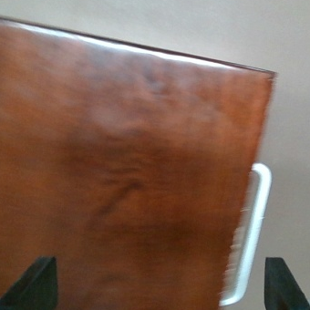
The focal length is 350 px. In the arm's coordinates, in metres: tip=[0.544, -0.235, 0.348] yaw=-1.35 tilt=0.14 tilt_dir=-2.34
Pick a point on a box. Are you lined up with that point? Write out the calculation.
Box: pixel (100, 195)
Going straight down, the gripper lands at: (159, 175)
Offset right in the image ≈ -0.052 m
Offset up in the image ≈ -0.015 m
Image right, in the arm's axes = (cos(yaw), sin(yaw)) = (cos(-1.35), sin(-1.35)) = (0.219, -0.976)
Image up, in the arm's axes = (-sin(yaw), cos(yaw)) = (0.976, 0.219)
Move = offset right × image right + offset up × image up = -0.052 × (0.219, -0.976) + (-0.015) × (0.976, 0.219) = (-0.026, 0.047) m
Goal = tip + move = (0.544, -0.235) + (-0.026, 0.047) = (0.518, -0.188) m
Length of the move = √((-0.026)² + 0.047²) = 0.054 m
Lined up (within 0.02 m)? 0.054 ≥ 0.02, so no
